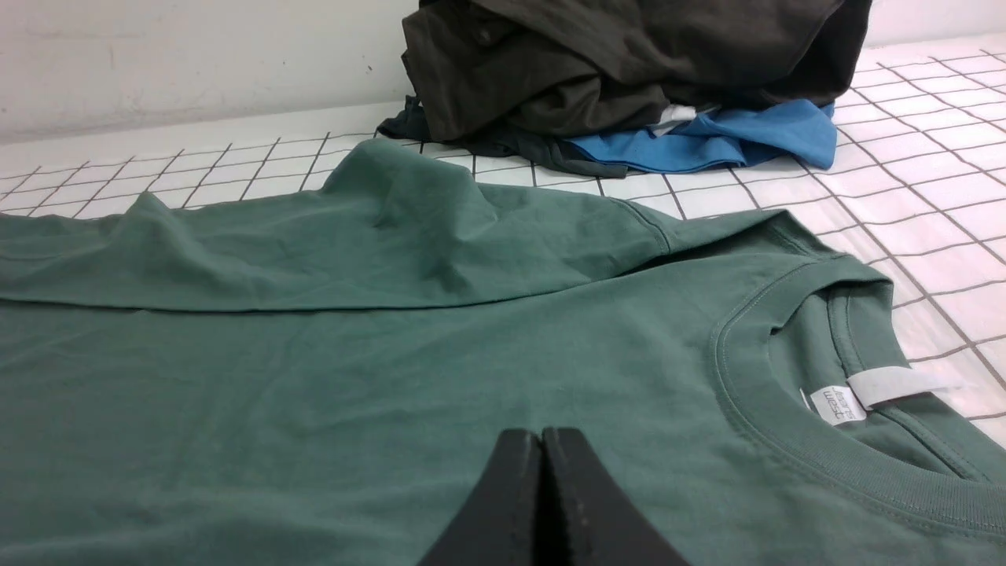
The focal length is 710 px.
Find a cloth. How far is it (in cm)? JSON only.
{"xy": [739, 138], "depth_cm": 52.2}
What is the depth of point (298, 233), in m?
0.50
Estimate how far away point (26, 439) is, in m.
0.36
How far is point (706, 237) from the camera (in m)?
0.41
